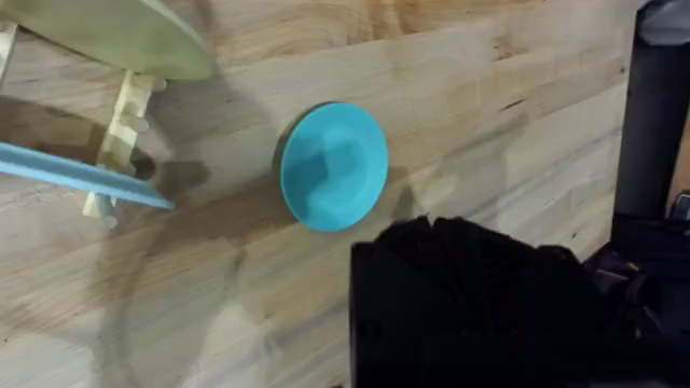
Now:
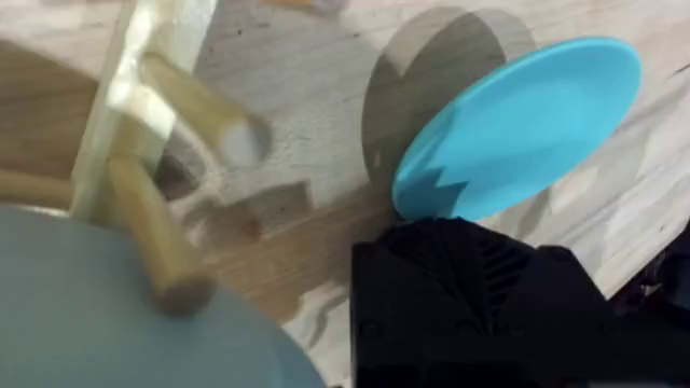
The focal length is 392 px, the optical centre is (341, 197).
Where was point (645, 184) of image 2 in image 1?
[524, 192]
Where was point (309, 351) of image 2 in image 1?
[234, 289]
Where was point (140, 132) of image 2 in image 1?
[122, 143]
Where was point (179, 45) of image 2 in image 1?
[136, 109]
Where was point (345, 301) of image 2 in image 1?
[254, 255]
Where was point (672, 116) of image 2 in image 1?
[522, 139]
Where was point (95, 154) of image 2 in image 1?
[104, 153]
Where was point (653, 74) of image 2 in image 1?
[480, 110]
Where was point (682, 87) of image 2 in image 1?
[521, 117]
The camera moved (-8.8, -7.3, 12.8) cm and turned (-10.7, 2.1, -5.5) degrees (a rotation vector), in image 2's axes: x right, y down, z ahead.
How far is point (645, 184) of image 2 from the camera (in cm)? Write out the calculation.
Same point in image 1: (524, 192)
Lens distortion: small
Without the rotation = (524, 192) rotated by (10.7, -2.1, 5.5) degrees = (513, 136)
Shift in x = 513 − 645 = -132 px
Pixels from centre = 513 − 341 = 172 px
Depth = (focal length × move right − pixels from centre × move ahead) ÷ shift = (392 × (-8.8) − 172 × 12.8) ÷ (-132) = (-3449.6 − 2201.6) ÷ (-132) = -5651.2 ÷ (-132) = 42.8 cm
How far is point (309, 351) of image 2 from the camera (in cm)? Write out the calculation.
Same point in image 1: (234, 289)
Lens distortion: small
Without the rotation = (234, 289) rotated by (10.7, -2.1, 5.5) degrees = (216, 204)
Shift in y = 204 − 351 = -147 px
Pixels from centre = 204 − 197 = 7 px
Depth = (focal length × move down − pixels from centre × move ahead) ÷ shift = (392 × (-7.3) − 7 × 12.8) ÷ (-147) = (-2861.6 − 89.6) ÷ (-147) = -2951.2 ÷ (-147) = 20.1 cm
